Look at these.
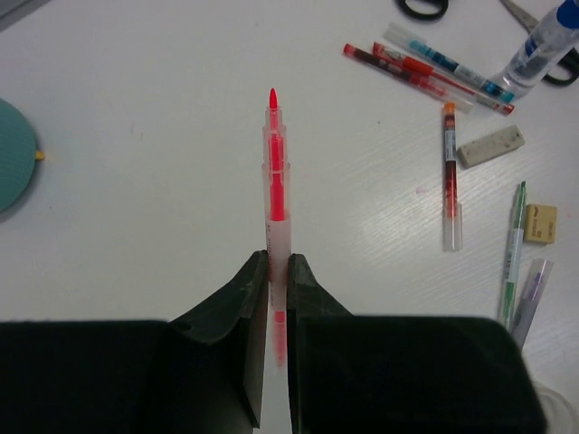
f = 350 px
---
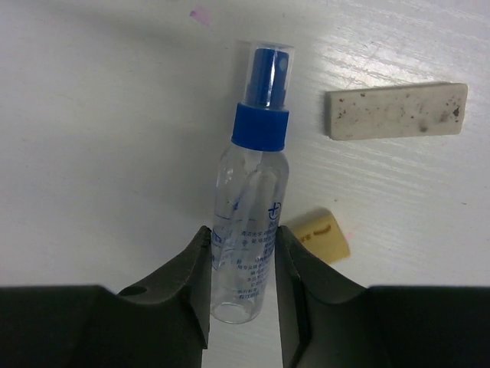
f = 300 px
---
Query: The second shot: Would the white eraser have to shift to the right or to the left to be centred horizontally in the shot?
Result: left
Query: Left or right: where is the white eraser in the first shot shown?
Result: right
